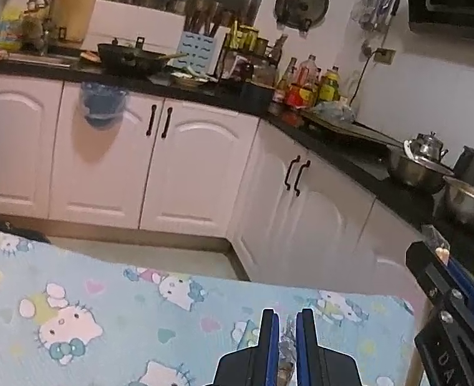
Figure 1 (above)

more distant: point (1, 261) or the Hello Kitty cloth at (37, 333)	Point (1, 261).
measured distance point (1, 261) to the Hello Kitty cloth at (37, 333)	5.4 inches.
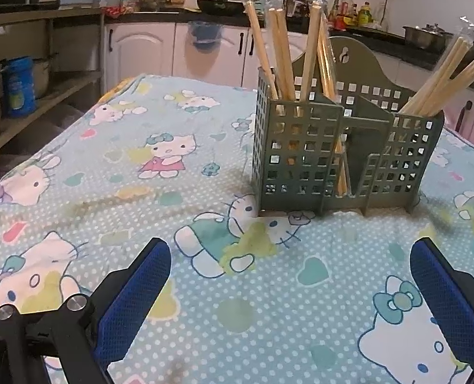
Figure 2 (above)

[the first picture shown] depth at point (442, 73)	53.6 inches.
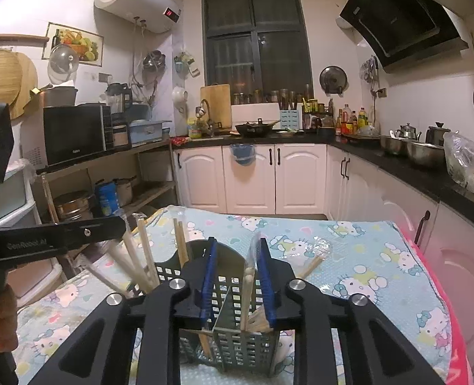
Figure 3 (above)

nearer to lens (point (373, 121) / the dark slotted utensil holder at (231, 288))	The dark slotted utensil holder at (231, 288).
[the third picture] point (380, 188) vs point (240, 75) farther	Point (240, 75).
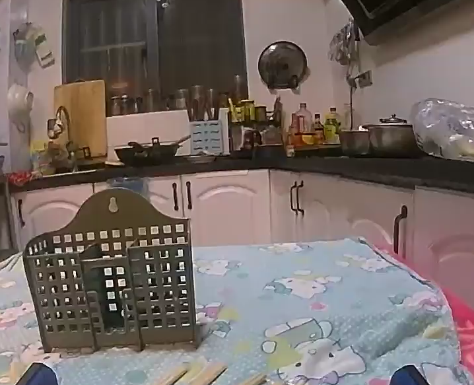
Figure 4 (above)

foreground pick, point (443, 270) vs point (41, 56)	Point (443, 270).
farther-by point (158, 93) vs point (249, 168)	20.7 inches.
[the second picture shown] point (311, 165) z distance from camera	9.7 inches.
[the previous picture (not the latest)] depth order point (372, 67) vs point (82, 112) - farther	Point (372, 67).
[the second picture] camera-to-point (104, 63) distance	56.4 inches.
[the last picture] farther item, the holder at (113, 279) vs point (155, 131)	Point (155, 131).
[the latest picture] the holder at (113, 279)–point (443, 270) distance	20.4 inches.
